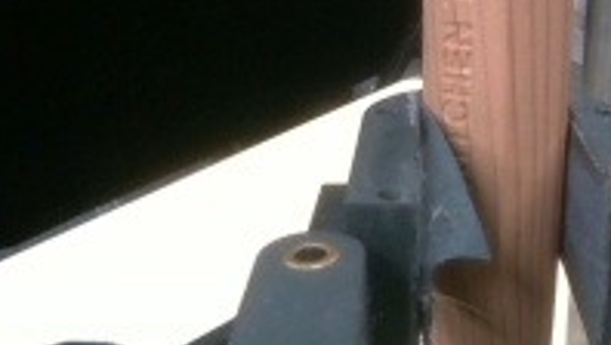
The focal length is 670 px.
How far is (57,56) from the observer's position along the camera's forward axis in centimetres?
102.0

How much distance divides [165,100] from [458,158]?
106.7cm

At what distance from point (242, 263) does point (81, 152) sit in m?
0.597

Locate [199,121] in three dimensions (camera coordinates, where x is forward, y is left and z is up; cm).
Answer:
(116.8, 17.2, 8.8)

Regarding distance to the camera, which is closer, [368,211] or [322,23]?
[368,211]

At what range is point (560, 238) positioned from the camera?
0.095 meters

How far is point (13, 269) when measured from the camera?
2.061 ft

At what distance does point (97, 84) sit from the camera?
1065mm

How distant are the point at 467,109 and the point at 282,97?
3.779 ft

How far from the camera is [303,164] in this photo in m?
0.680

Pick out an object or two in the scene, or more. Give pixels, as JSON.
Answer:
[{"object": "reddish-brown wooden handle", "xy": [498, 41]}]

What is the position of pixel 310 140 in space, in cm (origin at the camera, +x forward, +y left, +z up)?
(71.6, -0.8, 3.5)

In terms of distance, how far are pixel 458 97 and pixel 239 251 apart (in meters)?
0.516

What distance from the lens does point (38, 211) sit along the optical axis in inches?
43.41

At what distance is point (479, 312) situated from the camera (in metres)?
0.095

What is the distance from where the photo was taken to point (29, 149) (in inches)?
41.57

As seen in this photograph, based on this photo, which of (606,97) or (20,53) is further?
(20,53)

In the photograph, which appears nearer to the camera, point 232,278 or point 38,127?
point 232,278
